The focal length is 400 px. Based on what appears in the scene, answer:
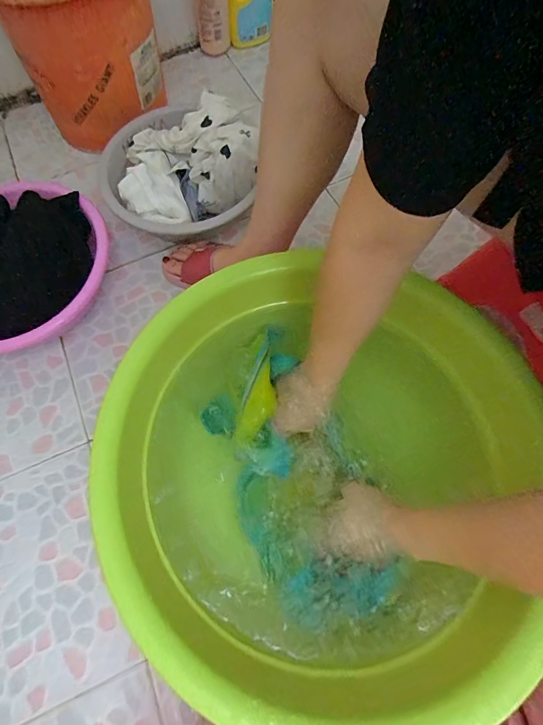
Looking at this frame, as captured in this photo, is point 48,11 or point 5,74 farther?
point 5,74

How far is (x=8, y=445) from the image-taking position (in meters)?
0.607

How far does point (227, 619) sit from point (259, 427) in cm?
20.0

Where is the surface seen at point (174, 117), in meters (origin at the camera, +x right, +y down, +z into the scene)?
(-0.197, -0.497, 0.742)

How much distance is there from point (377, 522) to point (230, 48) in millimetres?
1098

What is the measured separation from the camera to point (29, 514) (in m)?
0.576

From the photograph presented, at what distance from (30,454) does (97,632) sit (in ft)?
0.860

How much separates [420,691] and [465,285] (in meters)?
0.441

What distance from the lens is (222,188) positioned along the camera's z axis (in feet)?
2.246

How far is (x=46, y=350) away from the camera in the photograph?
2.153 ft

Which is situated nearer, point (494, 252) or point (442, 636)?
point (442, 636)

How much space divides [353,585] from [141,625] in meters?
0.219

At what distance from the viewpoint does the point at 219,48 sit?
0.943 m

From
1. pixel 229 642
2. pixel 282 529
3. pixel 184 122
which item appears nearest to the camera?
pixel 229 642

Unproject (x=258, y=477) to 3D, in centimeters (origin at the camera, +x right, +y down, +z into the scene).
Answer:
(-1.9, 13.5, 50.3)

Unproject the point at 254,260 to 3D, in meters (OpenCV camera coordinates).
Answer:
(-0.024, -0.136, 0.514)

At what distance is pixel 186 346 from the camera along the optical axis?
1.691 ft

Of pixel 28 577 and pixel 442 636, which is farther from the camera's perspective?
pixel 28 577

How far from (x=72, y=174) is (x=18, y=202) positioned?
0.248 meters

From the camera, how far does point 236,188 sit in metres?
0.694

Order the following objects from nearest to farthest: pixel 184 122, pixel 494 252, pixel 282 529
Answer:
pixel 282 529, pixel 494 252, pixel 184 122

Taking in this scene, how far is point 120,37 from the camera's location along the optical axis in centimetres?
66.5

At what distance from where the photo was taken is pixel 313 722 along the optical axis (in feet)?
1.238
